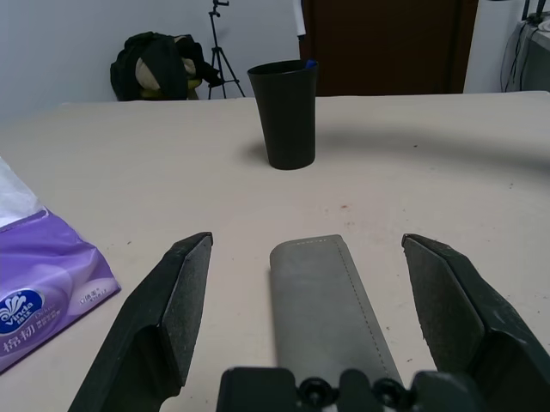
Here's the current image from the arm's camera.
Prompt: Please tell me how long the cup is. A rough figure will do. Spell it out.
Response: Thirteen centimetres.

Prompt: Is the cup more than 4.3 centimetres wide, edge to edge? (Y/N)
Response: Y.

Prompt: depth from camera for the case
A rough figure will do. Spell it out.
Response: Twenty centimetres.

